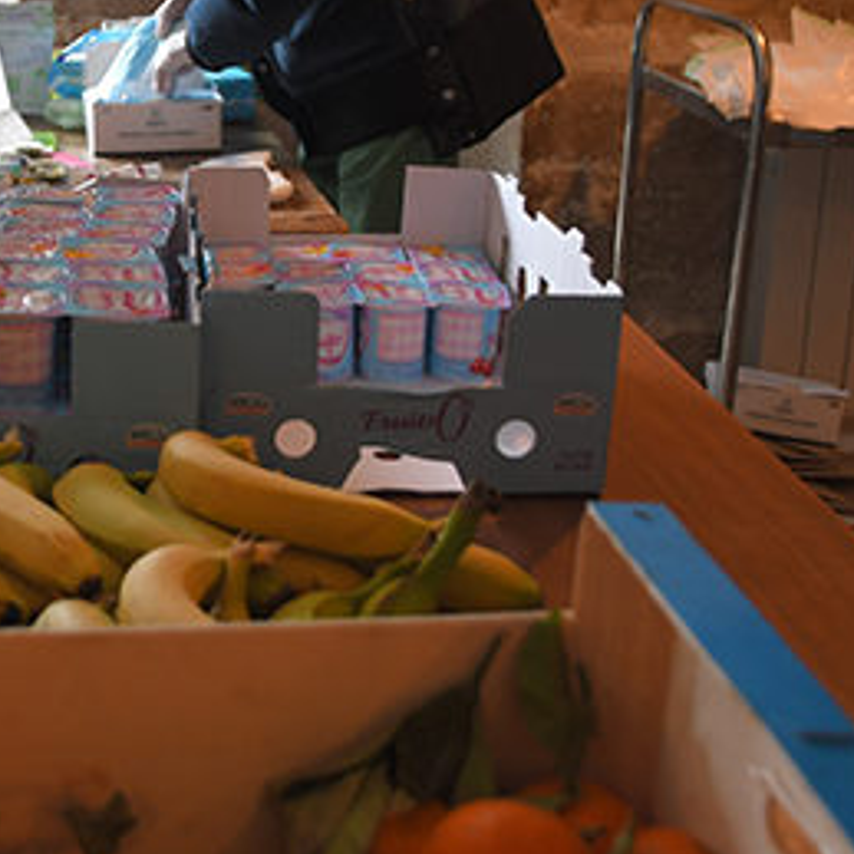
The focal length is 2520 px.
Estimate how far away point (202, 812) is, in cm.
114.7
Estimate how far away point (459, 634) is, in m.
1.15
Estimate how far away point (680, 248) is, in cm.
344.5
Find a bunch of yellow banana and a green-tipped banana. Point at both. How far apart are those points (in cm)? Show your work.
Bunch of yellow banana: pixel (51, 545), depth ~ 139.8 cm
Green-tipped banana: pixel (281, 502), depth ~ 142.7 cm
Difference in the image plane ~ 13.1 cm
Depth difference = 142.7 - 139.8 = 2.9 cm
Distance = sqrt(difference in the image plane**2 + depth difference**2) = sqrt(13.1**2 + 2.9**2) = 13.4 cm
